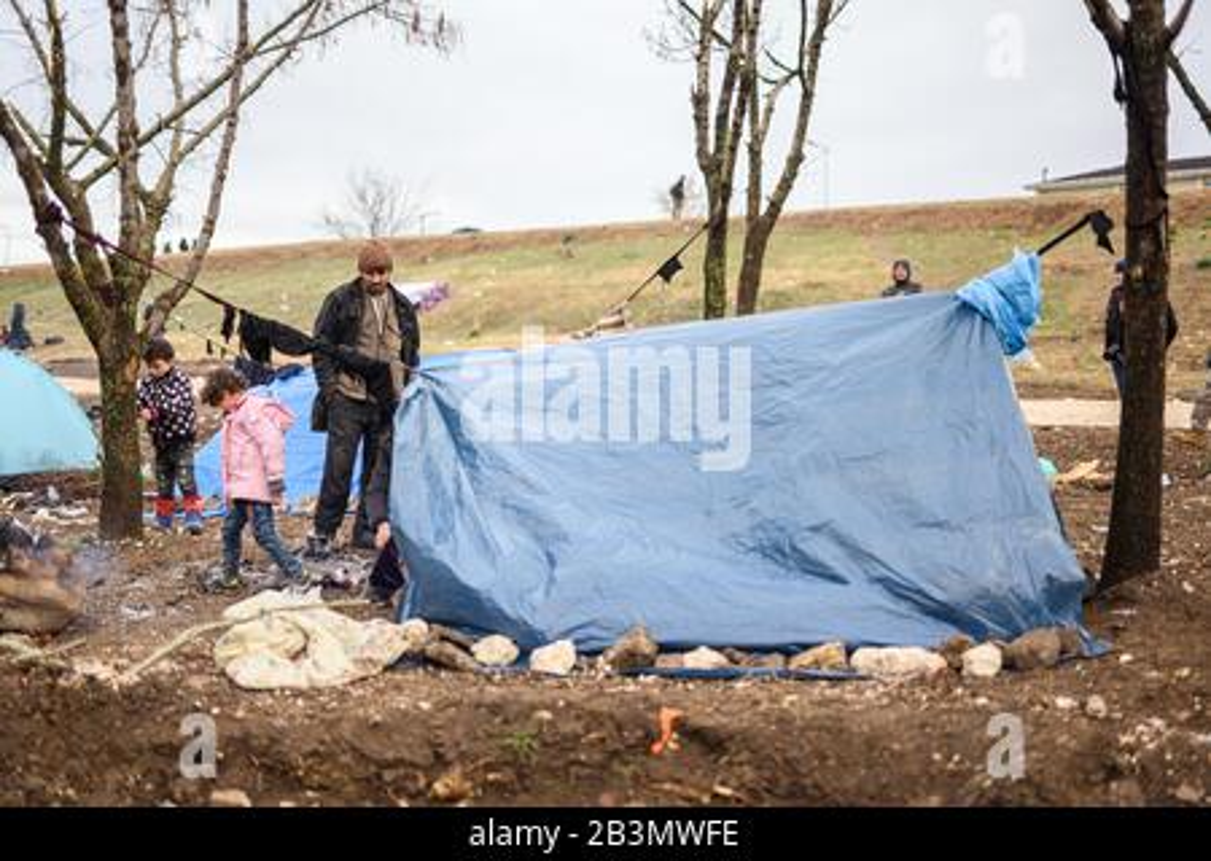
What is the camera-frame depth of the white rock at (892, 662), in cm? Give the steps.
Edges: (849, 664), (947, 661)
True size across the line of sight ≈ 37.5 cm
Size in the image = √((947 - 849)² + (664 - 661)²) = 98 px
Focal length ≈ 1300 px
Depth = focal length × true size / size in the image = 1300 × 37.5 / 98 = 497.4 cm
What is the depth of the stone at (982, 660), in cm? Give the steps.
Edges: (961, 660), (1003, 660)
True size across the line of sight ≈ 16.0 cm
Size in the image = 1003 - 961 = 42 px
Depth = focal length × true size / size in the image = 1300 × 16.0 / 42 = 495.2 cm
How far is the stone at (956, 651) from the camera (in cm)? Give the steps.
Edges: (967, 637), (948, 668)
True size across the line of sight ≈ 14.2 cm
Size in the image = √((967 - 948)² + (668 - 637)²) = 36 px
Depth = focal length × true size / size in the image = 1300 × 14.2 / 36 = 512.8 cm
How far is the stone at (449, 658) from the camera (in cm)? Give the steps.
Edges: (425, 646), (481, 669)
True size across the line of sight ≈ 24.2 cm
Size in the image = √((481 - 425)² + (669 - 646)²) = 61 px
Depth = focal length × true size / size in the image = 1300 × 24.2 / 61 = 515.7 cm
